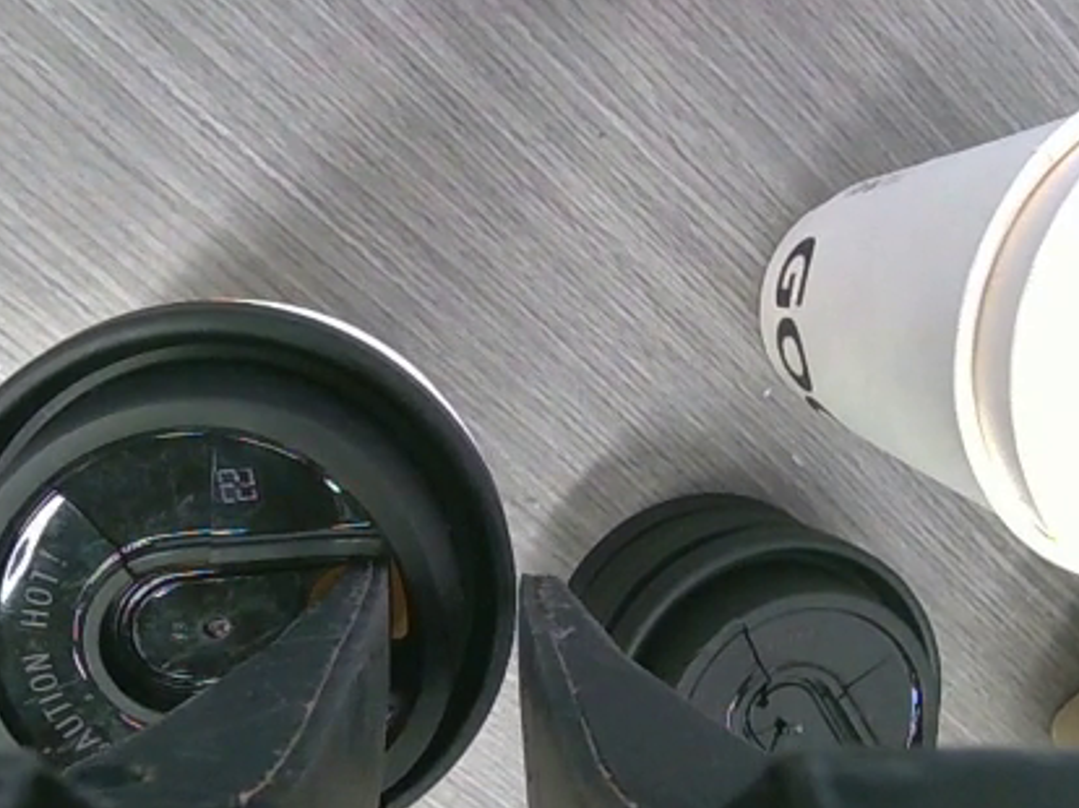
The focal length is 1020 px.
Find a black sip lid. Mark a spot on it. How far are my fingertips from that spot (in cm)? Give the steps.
Where the fingertips would meet: pixel (448, 596), depth: about 14.9 cm
Black sip lid: pixel (772, 624), depth: about 22.8 cm
Forward = object depth - fingertip depth = 22.8 - 14.9 = 7.9 cm
Right of the fingertips: about 7.1 cm
Down from the fingertips: about 1.6 cm
Total distance = sqrt(forward^2 + right^2 + down^2) = sqrt(7.9^2 + 7.1^2 + 1.6^2) = 10.7 cm
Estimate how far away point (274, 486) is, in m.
0.140
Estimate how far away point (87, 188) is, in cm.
24.4
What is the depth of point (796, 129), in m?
0.265
